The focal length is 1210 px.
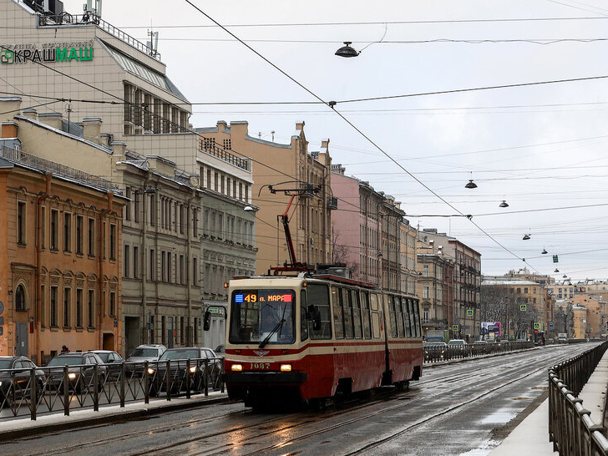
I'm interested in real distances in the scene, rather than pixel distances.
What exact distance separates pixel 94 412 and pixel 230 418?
3.06 metres

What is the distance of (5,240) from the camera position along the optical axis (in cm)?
4800

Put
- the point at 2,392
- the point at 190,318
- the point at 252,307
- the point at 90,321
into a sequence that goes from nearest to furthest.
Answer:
the point at 2,392 → the point at 252,307 → the point at 90,321 → the point at 190,318

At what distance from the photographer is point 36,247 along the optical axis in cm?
5066

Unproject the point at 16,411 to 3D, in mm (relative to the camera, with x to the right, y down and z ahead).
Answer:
(-5817, 3707, 24267)

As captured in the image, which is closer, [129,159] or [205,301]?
[129,159]

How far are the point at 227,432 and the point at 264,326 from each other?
5.76 metres

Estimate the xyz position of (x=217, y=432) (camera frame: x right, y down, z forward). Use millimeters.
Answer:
(-1647, 3884, 22994)

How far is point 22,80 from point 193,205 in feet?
41.1

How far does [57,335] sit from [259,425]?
29.1 meters

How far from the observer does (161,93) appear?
3070 inches

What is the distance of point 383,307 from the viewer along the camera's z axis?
3671 cm

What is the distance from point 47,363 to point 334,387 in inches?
671

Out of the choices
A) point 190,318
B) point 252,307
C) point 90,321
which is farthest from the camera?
point 190,318

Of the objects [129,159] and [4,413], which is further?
[129,159]

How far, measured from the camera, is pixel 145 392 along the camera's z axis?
100ft

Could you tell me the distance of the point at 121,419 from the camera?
27.0 meters

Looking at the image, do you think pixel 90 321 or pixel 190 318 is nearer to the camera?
pixel 90 321

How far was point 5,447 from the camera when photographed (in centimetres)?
2026

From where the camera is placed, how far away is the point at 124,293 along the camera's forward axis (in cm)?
6162

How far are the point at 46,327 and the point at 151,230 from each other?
14.4 meters

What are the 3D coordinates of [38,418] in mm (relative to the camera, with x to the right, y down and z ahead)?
(-5571, 3998, 25158)

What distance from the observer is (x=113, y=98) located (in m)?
70.1
